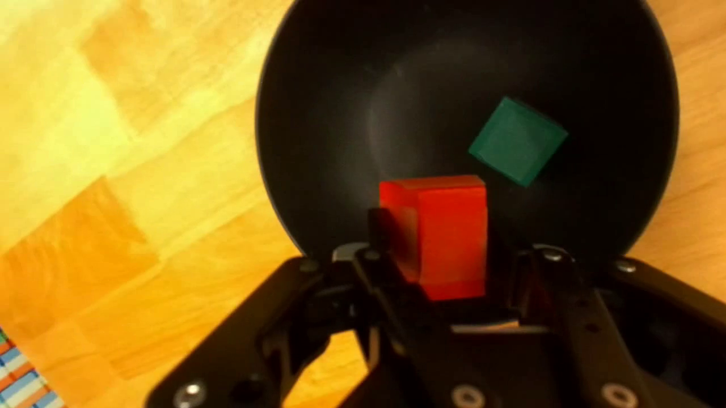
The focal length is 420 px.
**Question:** What width must the gripper clear to close on the green block near (x=518, y=141)?
1. 34 millimeters 2. 60 millimeters
**Answer:** 1

**Question:** How far away from the viewer does the orange block near (x=452, y=238) sit?
1. 139 millimeters 2. 80 millimeters 3. 46 millimeters
**Answer:** 1

**Question:** How far from the camera would you say the green block near (x=518, y=141) is?
1. 386 millimeters 2. 759 millimeters 3. 196 millimeters 4. 100 millimeters
**Answer:** 3

